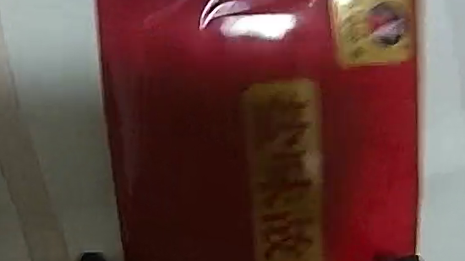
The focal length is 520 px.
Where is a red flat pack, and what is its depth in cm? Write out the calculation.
Position in the image: (259, 155)
Edge pixels: (114, 177), (418, 152)
Size in the image = √((418 - 114)² + (177 - 152)²) = 305 px
Actual size ≈ 6.3 cm
Distance = focal length × actual size / size in the image = 520 × 6.3 / 305 = 10.7 cm
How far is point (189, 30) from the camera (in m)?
0.095
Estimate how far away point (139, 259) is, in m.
0.105
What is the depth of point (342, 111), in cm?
10.1
